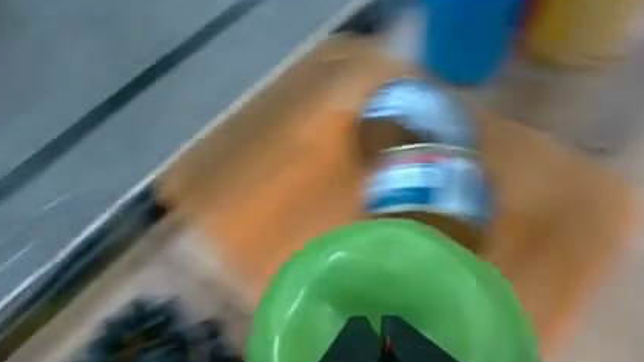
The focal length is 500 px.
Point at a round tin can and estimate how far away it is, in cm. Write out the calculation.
Pixel: (429, 182)
Edges: (376, 167), (490, 206)
Span in the image = √((490 − 376)² + (206 − 167)²) = 120 px
Real span ≈ 7.2 cm
Distance = focal length × real span / span in the image = 500 × 7.2 / 120 = 30.0 cm
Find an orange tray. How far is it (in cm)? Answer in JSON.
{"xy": [261, 182], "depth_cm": 39.7}
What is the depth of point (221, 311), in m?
0.35
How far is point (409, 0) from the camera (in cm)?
40.7
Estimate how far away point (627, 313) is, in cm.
32.7
